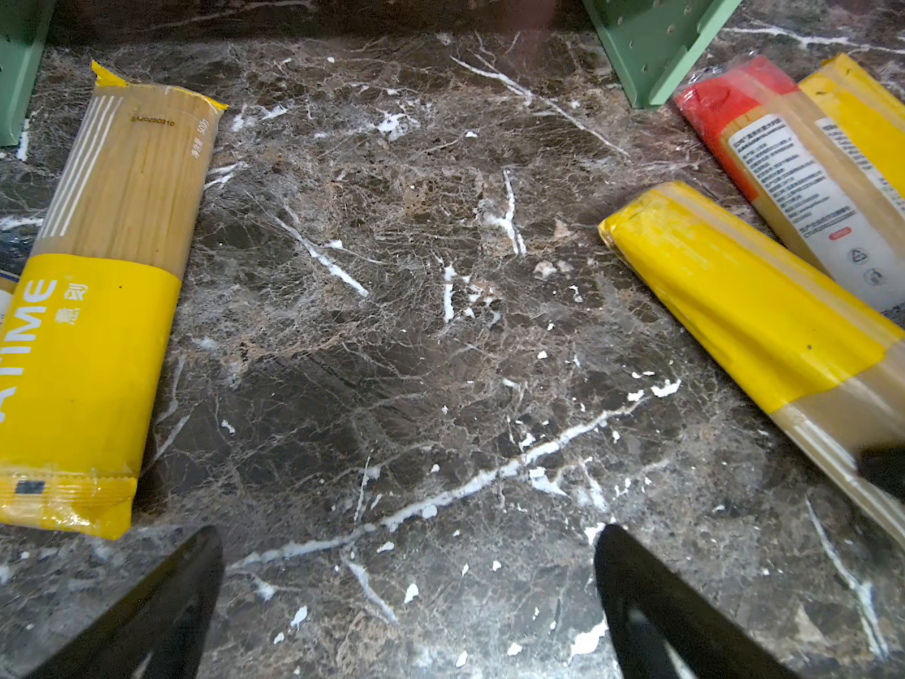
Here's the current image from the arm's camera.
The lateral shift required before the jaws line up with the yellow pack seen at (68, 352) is 0.167 metres left.
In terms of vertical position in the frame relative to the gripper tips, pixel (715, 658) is further down.
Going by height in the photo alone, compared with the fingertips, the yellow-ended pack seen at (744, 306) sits higher.
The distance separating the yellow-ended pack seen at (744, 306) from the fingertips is 0.250 metres.
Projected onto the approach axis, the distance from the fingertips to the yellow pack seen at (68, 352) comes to 0.106 metres.
